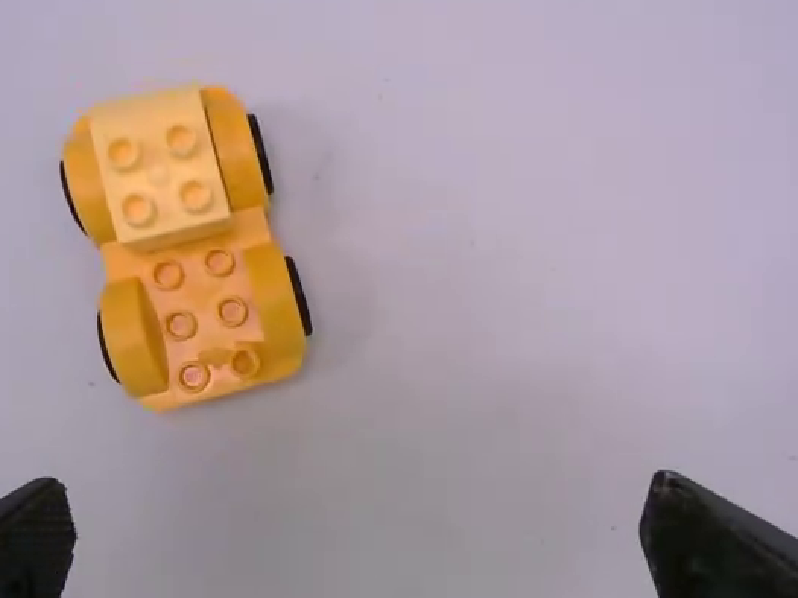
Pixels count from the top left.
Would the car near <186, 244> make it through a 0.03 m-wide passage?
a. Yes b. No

b. No

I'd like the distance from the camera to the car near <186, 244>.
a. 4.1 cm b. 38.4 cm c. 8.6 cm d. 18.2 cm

d. 18.2 cm

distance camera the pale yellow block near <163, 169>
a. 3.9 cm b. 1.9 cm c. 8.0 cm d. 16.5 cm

d. 16.5 cm

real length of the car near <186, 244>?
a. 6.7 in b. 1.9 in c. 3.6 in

c. 3.6 in

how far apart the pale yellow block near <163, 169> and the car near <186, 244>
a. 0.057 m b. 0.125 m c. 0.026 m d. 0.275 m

c. 0.026 m

